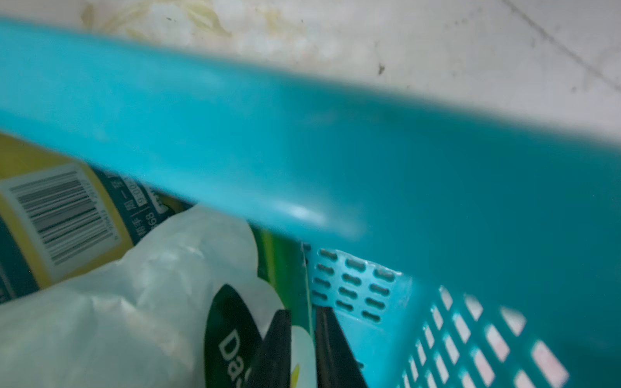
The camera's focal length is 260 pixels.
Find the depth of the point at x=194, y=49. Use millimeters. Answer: 130
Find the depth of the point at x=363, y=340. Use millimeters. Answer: 161
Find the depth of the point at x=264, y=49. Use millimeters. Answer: 121
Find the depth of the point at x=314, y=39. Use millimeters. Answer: 113
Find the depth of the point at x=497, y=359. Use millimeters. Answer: 88
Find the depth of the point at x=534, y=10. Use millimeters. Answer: 91
